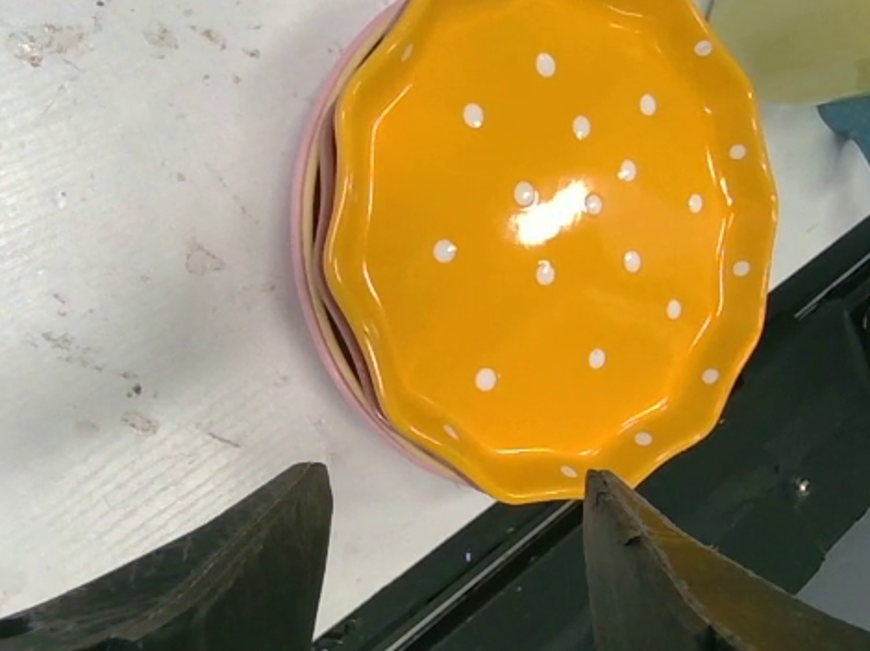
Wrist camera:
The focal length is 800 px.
Holding the gripper in place, would the pale-yellow mug need a rightward shift to come in line with it?
(A) Yes
(B) No
(B) No
Relative to the orange dotted plate seen at x=554, y=222, where is the pale-yellow mug seen at x=848, y=15 along the camera's left/right, up/down and forward/back axes?
(A) 11.6 centimetres to the left, then 8.5 centimetres down, then 1.6 centimetres forward
(B) 11.6 centimetres to the right, then 8.5 centimetres down, then 1.6 centimetres forward
(C) 11.6 centimetres to the left, then 8.5 centimetres up, then 1.6 centimetres forward
(D) 11.6 centimetres to the right, then 8.5 centimetres up, then 1.6 centimetres forward
(D) 11.6 centimetres to the right, then 8.5 centimetres up, then 1.6 centimetres forward
